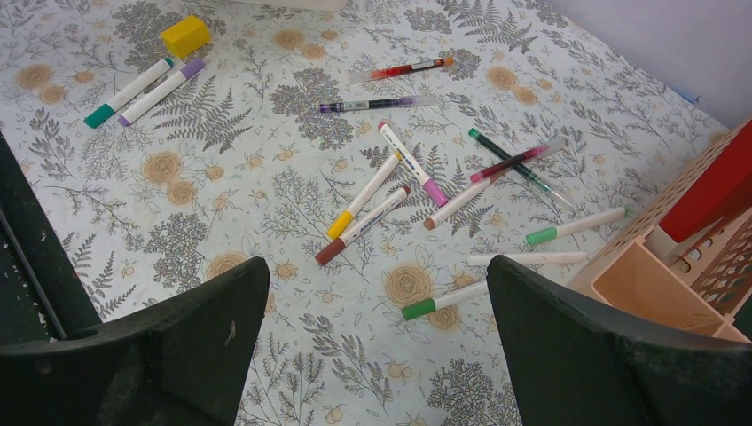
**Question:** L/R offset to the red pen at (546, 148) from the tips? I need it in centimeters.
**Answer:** 19.5cm to the right.

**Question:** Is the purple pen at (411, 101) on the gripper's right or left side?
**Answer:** Right.

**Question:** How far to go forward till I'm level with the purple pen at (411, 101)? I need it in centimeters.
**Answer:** 32.7cm.

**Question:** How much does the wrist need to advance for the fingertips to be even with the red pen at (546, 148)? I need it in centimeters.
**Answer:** 26.5cm.

